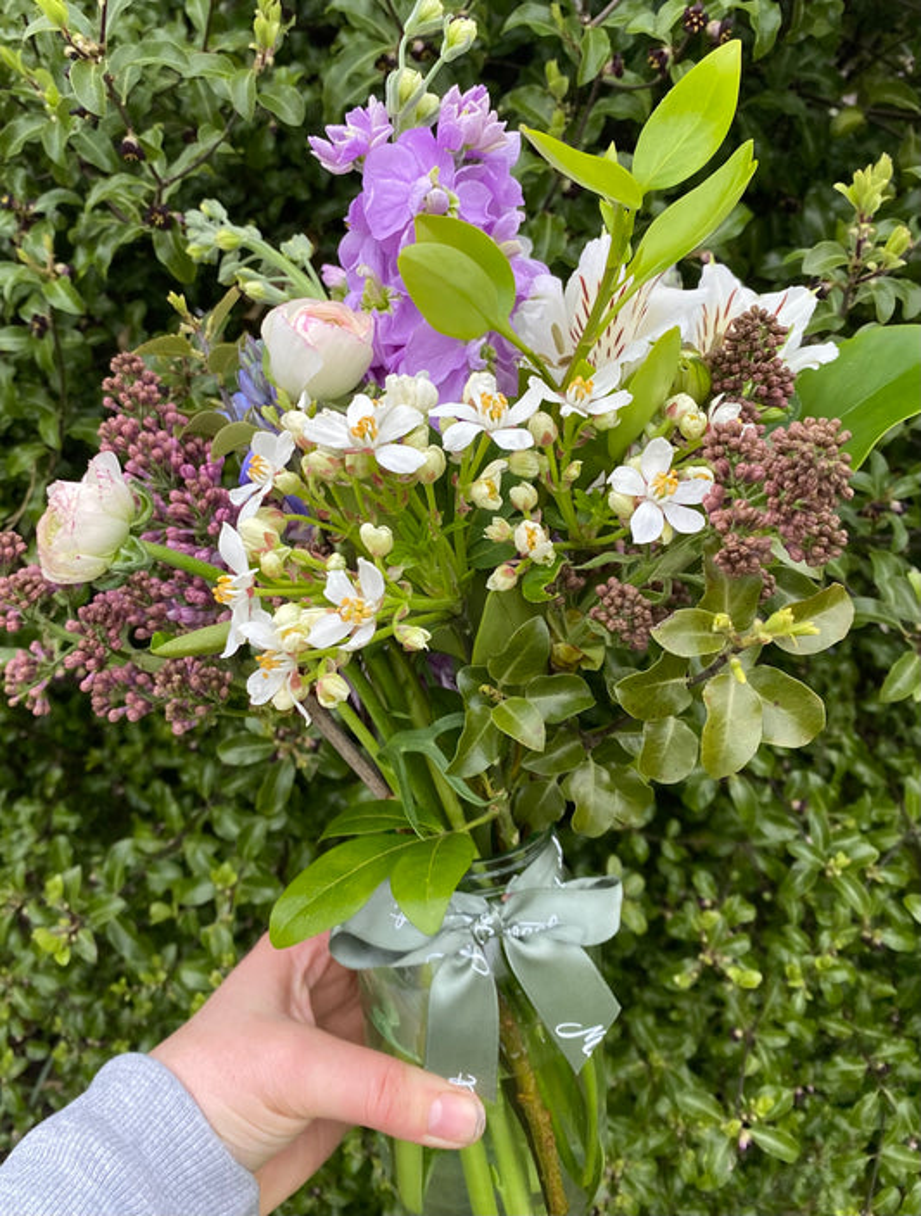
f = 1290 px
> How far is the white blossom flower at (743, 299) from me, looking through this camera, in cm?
42.3 centimeters.
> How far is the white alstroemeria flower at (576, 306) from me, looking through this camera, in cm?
41.8 centimeters.
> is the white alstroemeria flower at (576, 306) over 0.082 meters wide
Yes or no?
No
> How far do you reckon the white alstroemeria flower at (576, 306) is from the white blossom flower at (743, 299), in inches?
Somewhere around 2.2 inches.
